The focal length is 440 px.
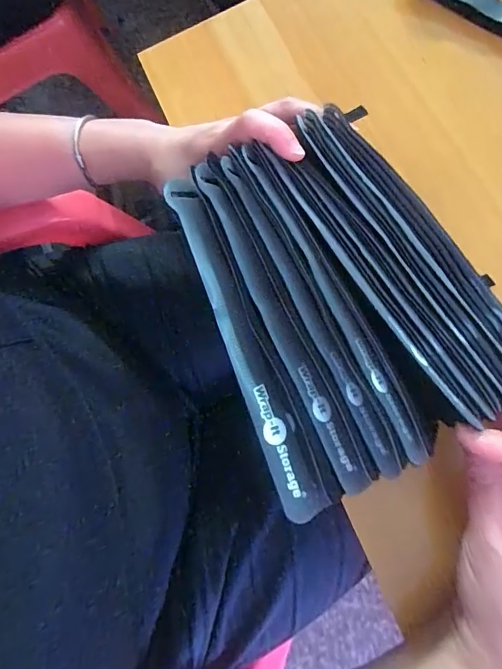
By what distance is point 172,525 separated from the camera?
39.2cm

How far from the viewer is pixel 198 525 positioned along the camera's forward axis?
1.320 ft

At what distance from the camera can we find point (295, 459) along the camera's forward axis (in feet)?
0.831

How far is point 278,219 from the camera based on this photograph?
25.7 centimetres

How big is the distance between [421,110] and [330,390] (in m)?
0.239

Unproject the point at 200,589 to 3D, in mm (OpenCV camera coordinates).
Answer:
(-32, 179, 389)

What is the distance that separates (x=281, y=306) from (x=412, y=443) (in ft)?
0.319

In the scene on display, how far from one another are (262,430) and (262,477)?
0.578ft

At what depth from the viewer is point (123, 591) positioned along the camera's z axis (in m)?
0.351

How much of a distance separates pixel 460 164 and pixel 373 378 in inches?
7.55

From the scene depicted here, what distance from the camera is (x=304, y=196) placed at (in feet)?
0.827

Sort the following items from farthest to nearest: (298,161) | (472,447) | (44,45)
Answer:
1. (44,45)
2. (298,161)
3. (472,447)

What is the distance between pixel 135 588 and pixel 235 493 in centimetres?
9.4

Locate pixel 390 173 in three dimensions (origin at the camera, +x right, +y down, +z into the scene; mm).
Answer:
(84, -97, 240)

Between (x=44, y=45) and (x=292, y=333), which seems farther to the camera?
(x=44, y=45)

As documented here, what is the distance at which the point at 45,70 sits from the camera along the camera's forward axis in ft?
2.385

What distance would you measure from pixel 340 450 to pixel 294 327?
2.64 inches

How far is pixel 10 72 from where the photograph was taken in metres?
0.715

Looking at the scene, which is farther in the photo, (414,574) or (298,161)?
(414,574)

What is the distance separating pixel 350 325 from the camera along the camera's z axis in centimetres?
24.7

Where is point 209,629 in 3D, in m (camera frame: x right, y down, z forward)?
(-0.025, 0.205, 0.389)

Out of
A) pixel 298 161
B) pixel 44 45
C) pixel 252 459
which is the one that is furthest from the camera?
pixel 44 45

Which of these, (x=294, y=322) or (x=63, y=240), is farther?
(x=63, y=240)
